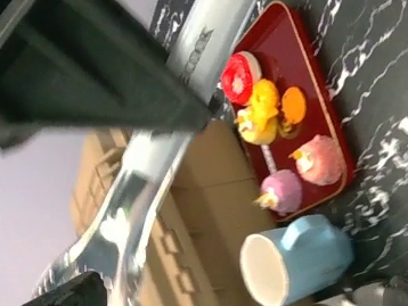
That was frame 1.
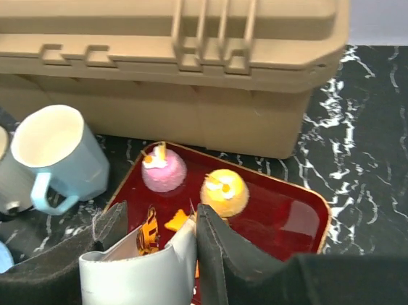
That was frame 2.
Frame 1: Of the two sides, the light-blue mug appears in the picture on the right.
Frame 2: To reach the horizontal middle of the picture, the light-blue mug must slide right.
